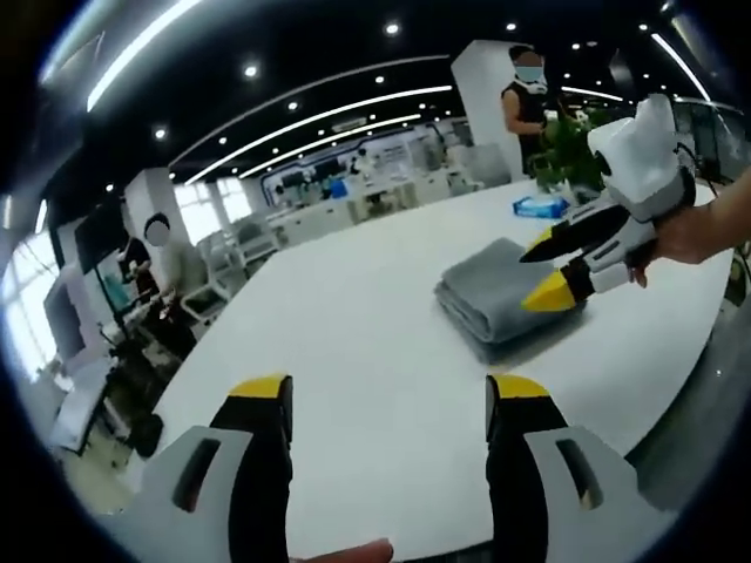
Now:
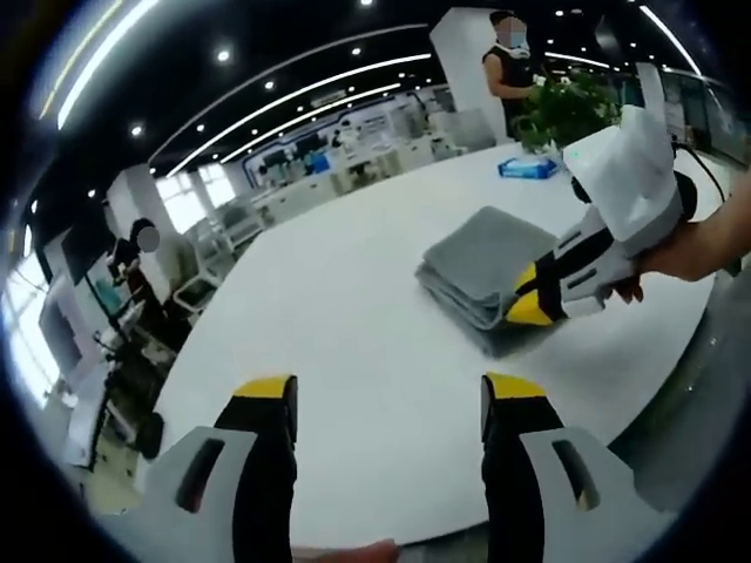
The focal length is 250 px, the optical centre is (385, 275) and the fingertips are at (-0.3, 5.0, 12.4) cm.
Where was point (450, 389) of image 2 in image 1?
[456, 406]
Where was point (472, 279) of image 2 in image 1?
[483, 298]
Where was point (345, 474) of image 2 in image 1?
[345, 483]
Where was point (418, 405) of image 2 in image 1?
[424, 420]
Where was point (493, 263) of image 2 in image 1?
[504, 285]
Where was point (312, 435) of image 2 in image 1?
[312, 444]
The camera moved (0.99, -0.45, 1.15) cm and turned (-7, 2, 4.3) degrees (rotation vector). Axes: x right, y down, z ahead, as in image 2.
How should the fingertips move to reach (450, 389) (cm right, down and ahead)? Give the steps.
Same point in image 1: (456, 406)
Lens distortion: too large to triangulate
Depth by eye ≈ 21.2 cm
Right of the camera ≈ 6.1 cm
Down from the camera ≈ 10.8 cm
From the fingertips = (right, down, depth) − fingertips = (6.1, 10.8, 21.2) − (-0.3, 5.0, 12.4) = (6.4, 5.8, 8.8) cm
Between the fingers? no
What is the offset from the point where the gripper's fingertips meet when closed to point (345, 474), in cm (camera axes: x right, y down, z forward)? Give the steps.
Same point in image 1: (345, 483)
Lens distortion: too large to triangulate
Depth by eye ≈ 16.5 cm
Right of the camera ≈ -3.5 cm
Down from the camera ≈ 17.5 cm
From the fingertips = (right, down, depth) − fingertips = (-3.5, 17.5, 16.5) − (-0.3, 5.0, 12.4) = (-3.2, 12.5, 4.1) cm
Between the fingers? no
